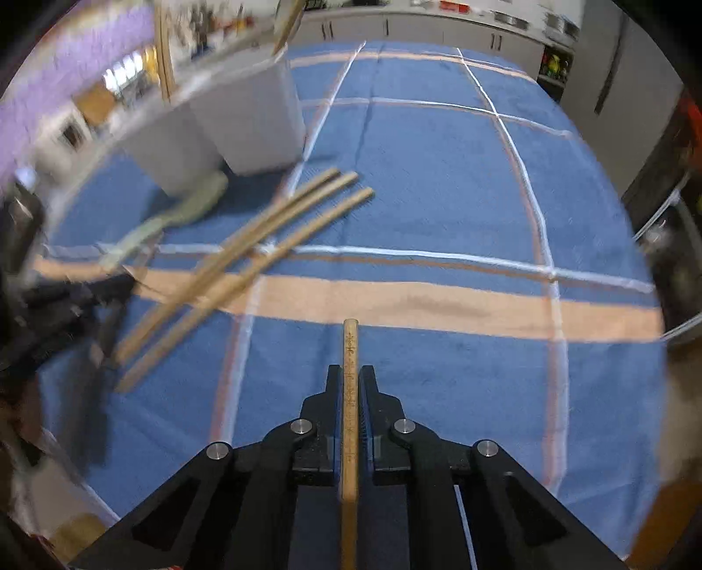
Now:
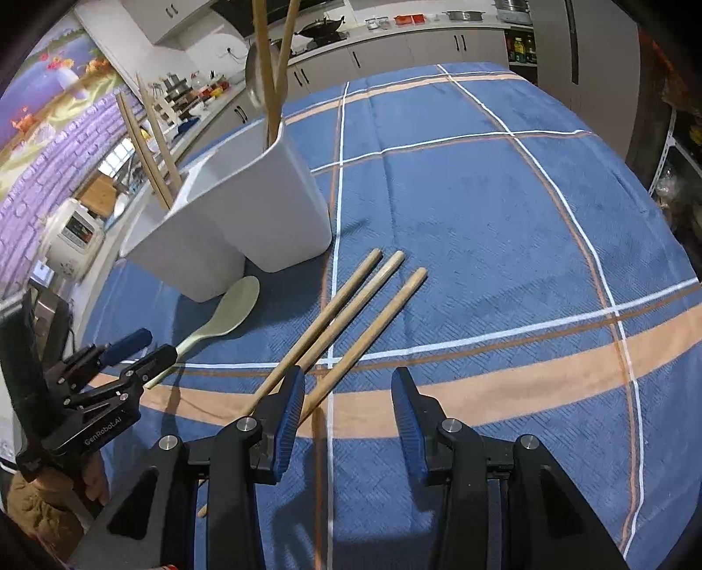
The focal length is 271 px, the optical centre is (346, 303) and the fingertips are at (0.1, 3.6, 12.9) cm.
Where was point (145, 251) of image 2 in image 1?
[137, 141]
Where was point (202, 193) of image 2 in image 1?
[201, 93]
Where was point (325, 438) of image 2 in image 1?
[243, 314]
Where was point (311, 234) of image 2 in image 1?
[282, 145]
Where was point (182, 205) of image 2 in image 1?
[182, 101]
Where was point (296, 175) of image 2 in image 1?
[282, 91]
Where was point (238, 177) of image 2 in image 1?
[234, 85]
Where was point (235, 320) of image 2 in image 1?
[198, 209]
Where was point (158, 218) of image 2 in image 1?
[157, 112]
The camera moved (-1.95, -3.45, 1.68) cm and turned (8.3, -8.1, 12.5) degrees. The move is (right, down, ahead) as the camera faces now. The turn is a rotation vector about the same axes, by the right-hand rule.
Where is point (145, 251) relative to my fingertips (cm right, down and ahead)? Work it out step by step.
Match in image 1: (137, 141)
Lens distortion: too large to triangulate
Depth ≈ 15.2 cm
Right of the camera ≈ -14.5 cm
Down from the camera ≈ -3.7 cm
From the fingertips = (right, down, depth) - fingertips = (-14.5, -3.7, 15.2) - (0.1, 3.6, 12.9) = (-14.6, -7.3, 2.3) cm
Between the fingers? no
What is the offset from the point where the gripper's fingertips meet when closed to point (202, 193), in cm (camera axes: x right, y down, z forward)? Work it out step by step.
Match in image 1: (201, 93)
Lens distortion: too large to triangulate
Depth ≈ 12.4 cm
Right of the camera ≈ -7.9 cm
Down from the camera ≈ -6.0 cm
From the fingertips = (right, down, depth) - fingertips = (-7.9, -6.0, 12.4) - (0.1, 3.6, 12.9) = (-8.0, -9.6, -0.5) cm
Between the fingers? no
